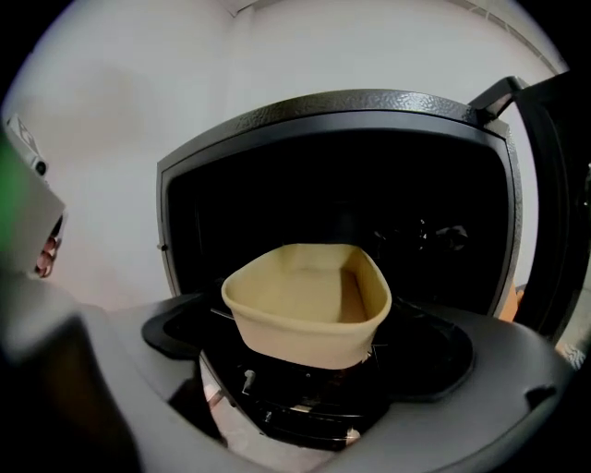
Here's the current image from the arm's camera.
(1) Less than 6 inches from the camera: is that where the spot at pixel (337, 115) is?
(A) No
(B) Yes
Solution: B
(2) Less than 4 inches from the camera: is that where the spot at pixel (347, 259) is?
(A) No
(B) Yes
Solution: A
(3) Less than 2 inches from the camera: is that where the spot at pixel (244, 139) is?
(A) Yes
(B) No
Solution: B
